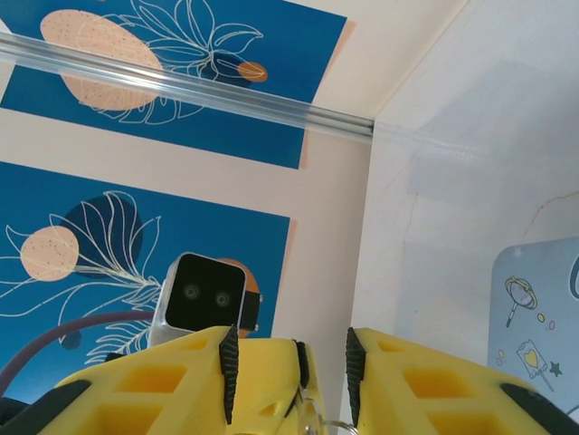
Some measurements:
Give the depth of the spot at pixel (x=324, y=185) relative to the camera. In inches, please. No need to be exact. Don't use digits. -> Thirty inches.
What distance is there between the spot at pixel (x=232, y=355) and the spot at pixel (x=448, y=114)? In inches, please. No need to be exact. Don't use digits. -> Seventeen inches.
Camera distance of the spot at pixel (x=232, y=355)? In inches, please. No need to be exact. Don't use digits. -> Four inches.
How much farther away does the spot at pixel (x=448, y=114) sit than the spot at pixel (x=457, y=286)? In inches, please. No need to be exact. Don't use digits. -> Three inches.
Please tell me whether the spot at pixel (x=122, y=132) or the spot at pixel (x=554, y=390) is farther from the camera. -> The spot at pixel (x=122, y=132).
